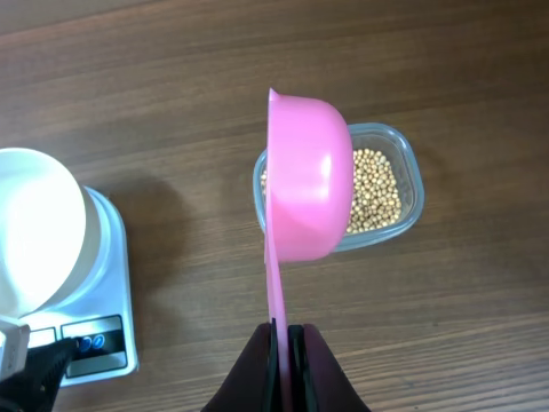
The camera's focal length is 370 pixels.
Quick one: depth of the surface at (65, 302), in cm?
39.1
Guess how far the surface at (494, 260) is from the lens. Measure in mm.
391
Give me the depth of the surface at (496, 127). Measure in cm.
43.1
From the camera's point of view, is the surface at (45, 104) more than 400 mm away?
Yes.
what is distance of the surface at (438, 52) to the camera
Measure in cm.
46.7
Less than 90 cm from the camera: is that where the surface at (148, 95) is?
Yes.
